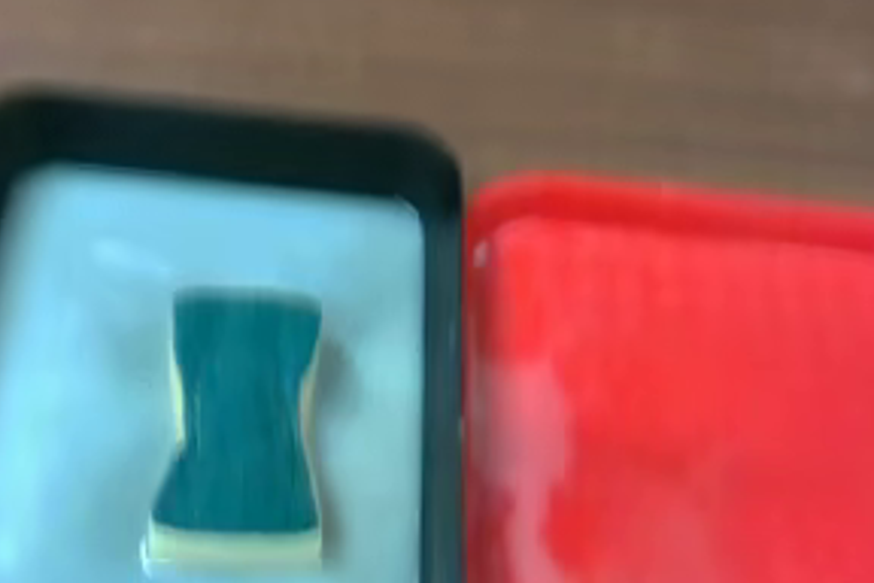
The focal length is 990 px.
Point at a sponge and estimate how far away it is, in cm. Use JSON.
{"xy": [238, 517], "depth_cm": 30.6}
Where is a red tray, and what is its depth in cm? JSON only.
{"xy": [872, 438], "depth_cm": 38.0}
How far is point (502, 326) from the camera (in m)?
0.387
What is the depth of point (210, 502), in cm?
30.8
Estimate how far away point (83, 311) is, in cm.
37.1
